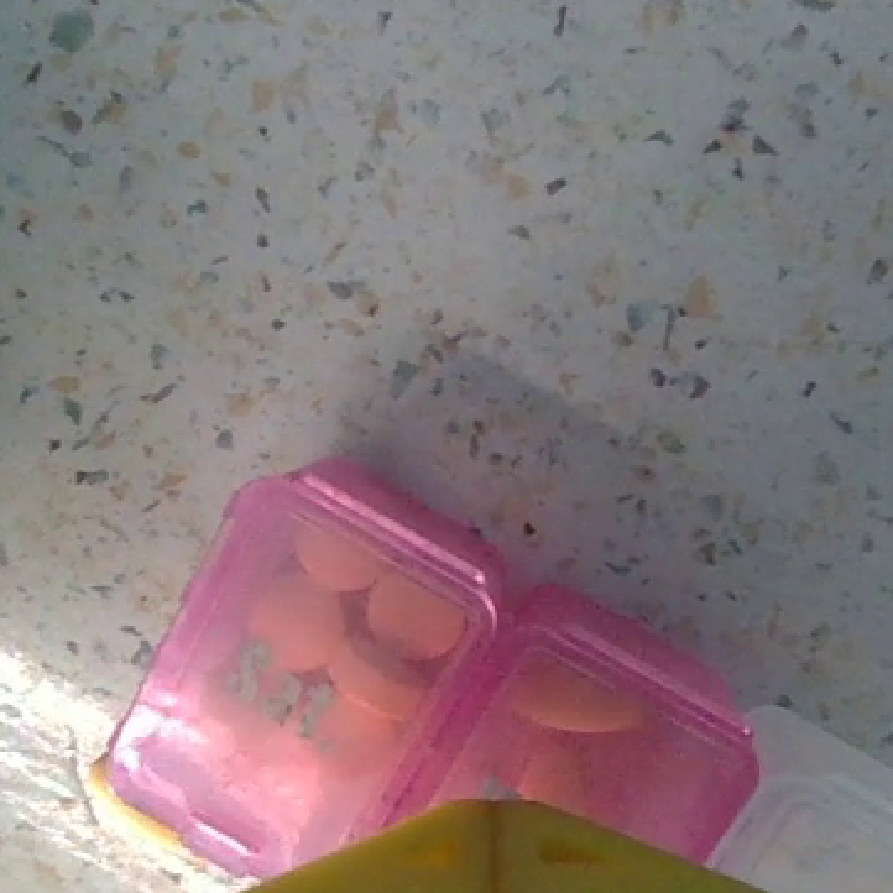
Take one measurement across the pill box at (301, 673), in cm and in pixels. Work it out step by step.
Physical size ≈ 2.8 cm
Edge pixels: (183, 605), (410, 736)
Size in the image = √((410 - 183)² + (736 - 605)²) = 262 px
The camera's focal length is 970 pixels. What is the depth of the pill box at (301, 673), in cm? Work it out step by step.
Distance = focal length · physical size / size in the image = 970 · 2.8 / 262 = 10.4 cm
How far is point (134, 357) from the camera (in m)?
0.114
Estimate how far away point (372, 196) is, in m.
0.109
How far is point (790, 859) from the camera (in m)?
0.109
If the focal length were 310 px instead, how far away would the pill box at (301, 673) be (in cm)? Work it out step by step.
Distance = focal length · physical size / size in the image = 310 · 2.8 / 262 = 3.3 cm
